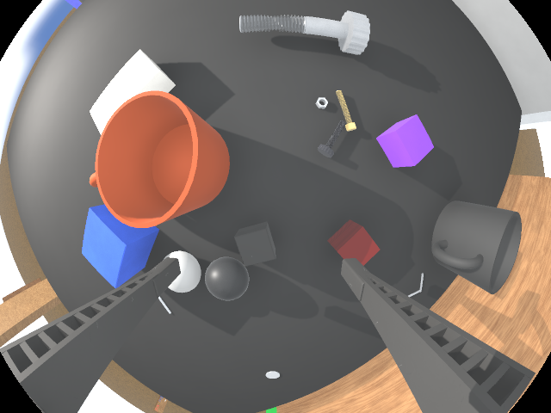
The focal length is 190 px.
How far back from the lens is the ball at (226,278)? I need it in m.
0.143 m
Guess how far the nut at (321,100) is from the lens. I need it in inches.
6.2 in
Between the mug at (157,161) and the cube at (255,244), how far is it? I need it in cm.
12.4 cm
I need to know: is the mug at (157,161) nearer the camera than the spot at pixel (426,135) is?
no
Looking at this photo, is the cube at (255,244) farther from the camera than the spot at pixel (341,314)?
no
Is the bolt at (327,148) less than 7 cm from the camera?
no
